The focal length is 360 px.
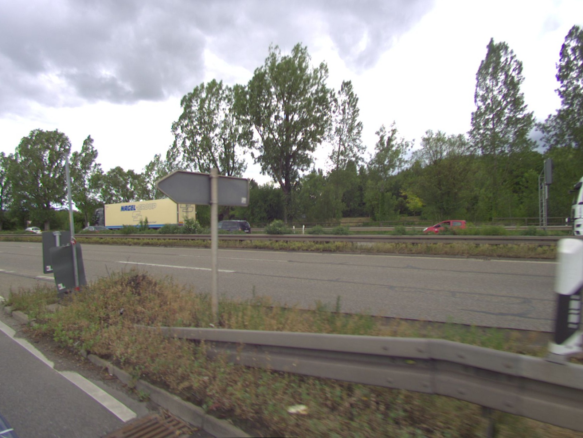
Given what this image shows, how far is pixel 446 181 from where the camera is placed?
41.1 meters

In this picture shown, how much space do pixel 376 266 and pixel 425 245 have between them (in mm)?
4040

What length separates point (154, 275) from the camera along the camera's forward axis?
10.4m

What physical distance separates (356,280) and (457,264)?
16.9 feet

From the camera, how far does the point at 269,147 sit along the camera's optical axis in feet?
141

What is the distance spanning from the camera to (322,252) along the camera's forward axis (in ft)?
54.8

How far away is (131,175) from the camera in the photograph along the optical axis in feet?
226

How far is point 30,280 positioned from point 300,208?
3916cm

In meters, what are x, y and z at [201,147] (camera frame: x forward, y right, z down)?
(48.83, -12.33, -9.52)

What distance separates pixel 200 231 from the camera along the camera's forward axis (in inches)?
876

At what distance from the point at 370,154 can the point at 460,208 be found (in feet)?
39.0

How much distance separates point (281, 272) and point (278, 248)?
7.45 meters

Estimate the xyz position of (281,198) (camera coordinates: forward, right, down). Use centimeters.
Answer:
(5129, -151, -282)

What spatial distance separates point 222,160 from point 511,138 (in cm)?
3599

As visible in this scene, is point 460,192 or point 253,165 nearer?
point 460,192

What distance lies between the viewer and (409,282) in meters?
8.66

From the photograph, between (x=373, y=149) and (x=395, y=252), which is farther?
(x=373, y=149)

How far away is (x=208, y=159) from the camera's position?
4959 centimetres

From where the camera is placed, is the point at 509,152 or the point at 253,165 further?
the point at 253,165

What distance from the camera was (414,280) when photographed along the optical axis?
9.02 metres

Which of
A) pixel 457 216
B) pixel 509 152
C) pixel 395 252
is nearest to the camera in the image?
pixel 395 252

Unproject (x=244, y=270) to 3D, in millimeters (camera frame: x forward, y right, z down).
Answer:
(11366, -1485, 1563)

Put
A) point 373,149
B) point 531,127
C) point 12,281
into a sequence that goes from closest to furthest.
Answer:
point 12,281, point 531,127, point 373,149
